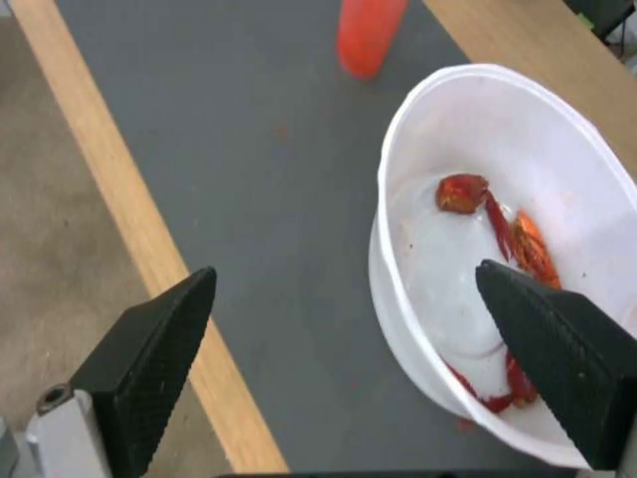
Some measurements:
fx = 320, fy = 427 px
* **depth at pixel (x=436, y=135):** 0.314 m
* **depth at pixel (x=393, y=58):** 0.401 m
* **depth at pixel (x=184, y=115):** 0.312 m
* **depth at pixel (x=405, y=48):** 0.411 m
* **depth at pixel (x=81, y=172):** 1.072 m
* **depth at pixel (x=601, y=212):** 0.290 m
